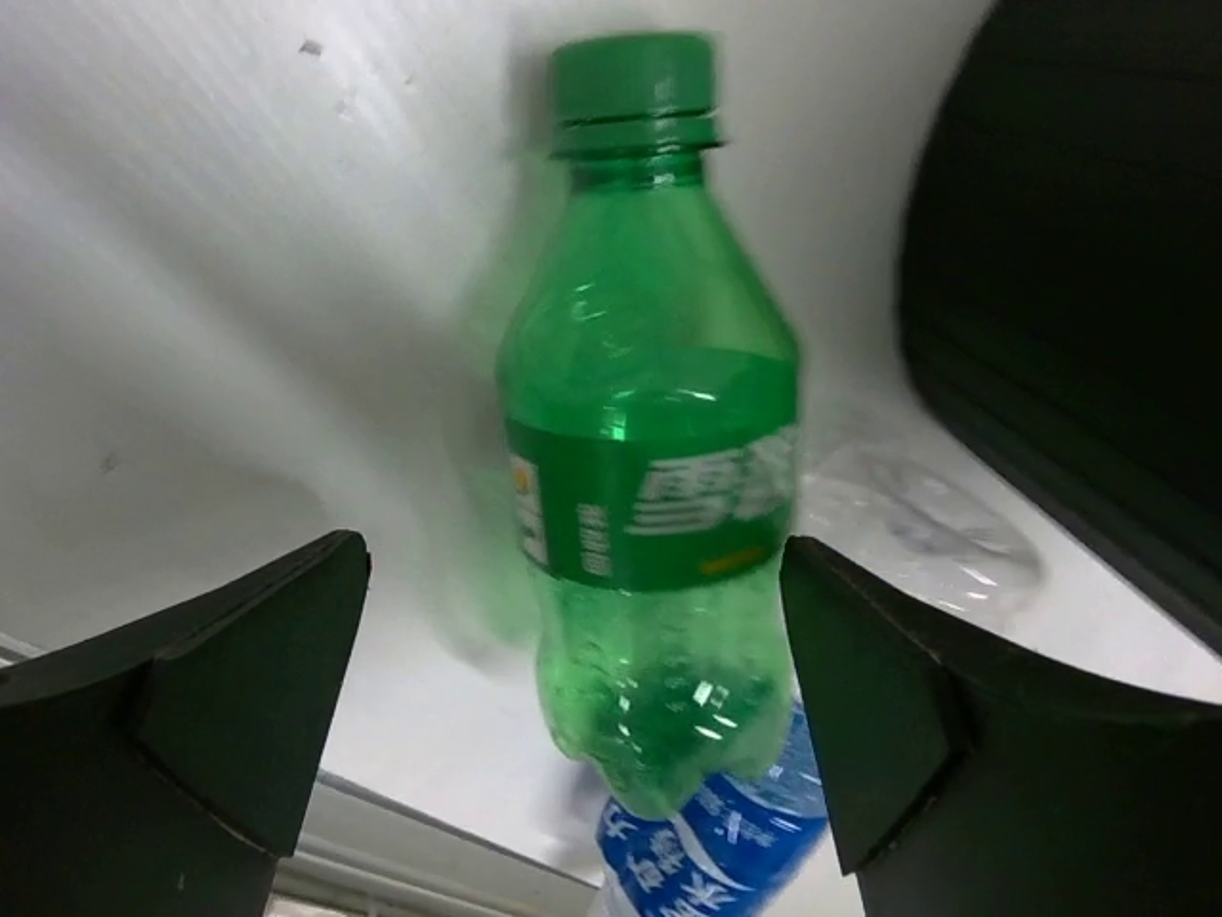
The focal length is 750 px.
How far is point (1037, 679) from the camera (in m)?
0.077
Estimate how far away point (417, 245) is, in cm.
14.5
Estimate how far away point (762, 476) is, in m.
0.136
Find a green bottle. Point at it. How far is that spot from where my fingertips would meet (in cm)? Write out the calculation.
Where the fingertips would meet: pixel (569, 550), depth ≈ 14.9 cm
Green bottle: pixel (646, 371), depth ≈ 13.0 cm
Forward = object depth - fingertip depth = 13.0 - 14.9 = -1.9 cm
Right of the fingertips ≈ 1.4 cm
Down from the fingertips ≈ -3.3 cm
Distance = √(forward² + right² + down²) = √((-1.9)² + 1.4² + (-3.3)²) = 4.1 cm
